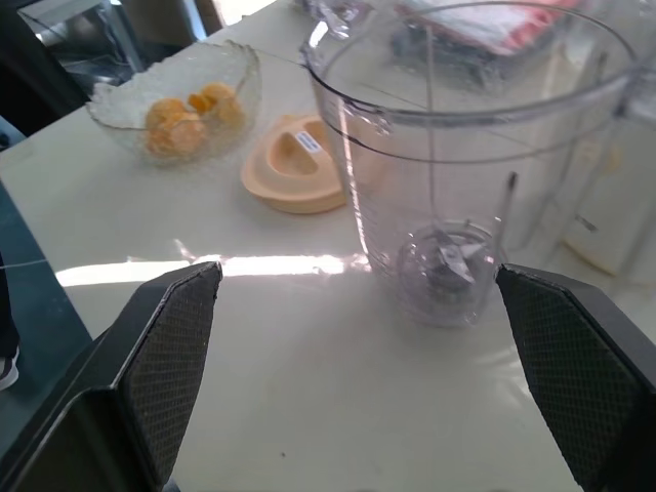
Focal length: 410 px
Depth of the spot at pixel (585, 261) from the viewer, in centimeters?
Roughly 26.9 centimeters.

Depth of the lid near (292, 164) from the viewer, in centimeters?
Roughly 39.3 centimeters.

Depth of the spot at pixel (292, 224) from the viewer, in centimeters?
Roughly 36.1 centimeters.

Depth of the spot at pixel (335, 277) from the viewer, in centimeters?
Roughly 31.3 centimeters.

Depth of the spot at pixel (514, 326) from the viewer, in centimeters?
Roughly 9.5 centimeters.

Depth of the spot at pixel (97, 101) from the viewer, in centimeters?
Roughly 44.8 centimeters.

